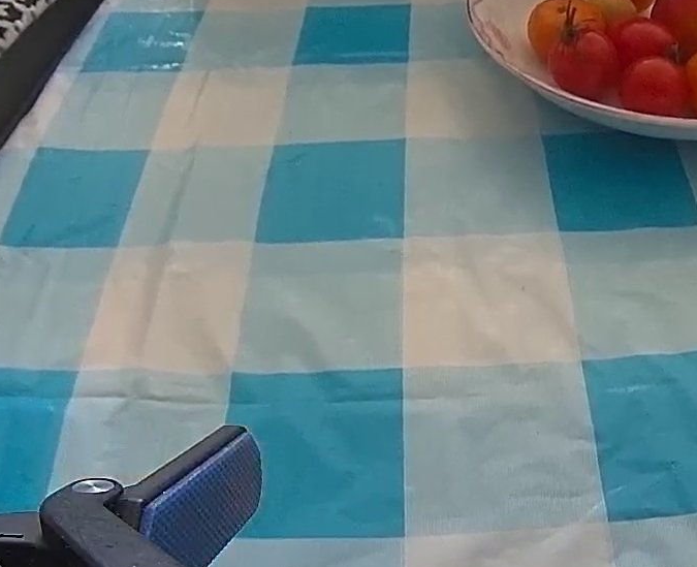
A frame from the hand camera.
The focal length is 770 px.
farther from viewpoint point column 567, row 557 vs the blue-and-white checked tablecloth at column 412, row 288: The blue-and-white checked tablecloth at column 412, row 288
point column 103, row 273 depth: 0.29 metres
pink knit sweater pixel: Not found
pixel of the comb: No comb in this image
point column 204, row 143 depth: 0.33 metres
